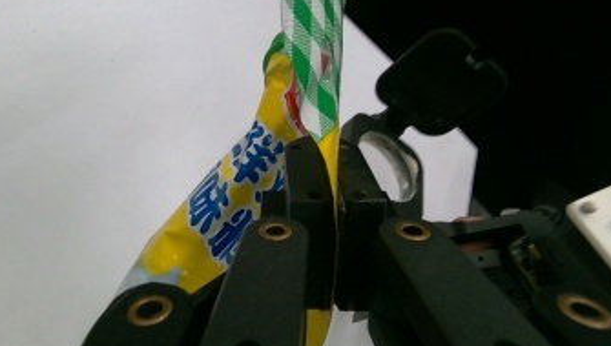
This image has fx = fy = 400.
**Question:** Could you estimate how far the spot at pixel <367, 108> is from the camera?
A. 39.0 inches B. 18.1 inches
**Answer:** B.

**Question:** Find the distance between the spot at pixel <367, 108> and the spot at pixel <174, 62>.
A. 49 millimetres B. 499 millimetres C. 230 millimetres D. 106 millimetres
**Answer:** C.

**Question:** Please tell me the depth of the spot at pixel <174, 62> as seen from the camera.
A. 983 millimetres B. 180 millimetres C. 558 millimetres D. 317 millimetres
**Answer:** D.

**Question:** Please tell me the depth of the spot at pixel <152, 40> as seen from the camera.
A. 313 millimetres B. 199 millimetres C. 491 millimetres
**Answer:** A.

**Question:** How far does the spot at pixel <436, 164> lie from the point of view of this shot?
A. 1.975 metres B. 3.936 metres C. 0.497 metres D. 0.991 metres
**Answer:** C.

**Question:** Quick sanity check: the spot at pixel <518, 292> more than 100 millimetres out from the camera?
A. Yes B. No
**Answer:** A.

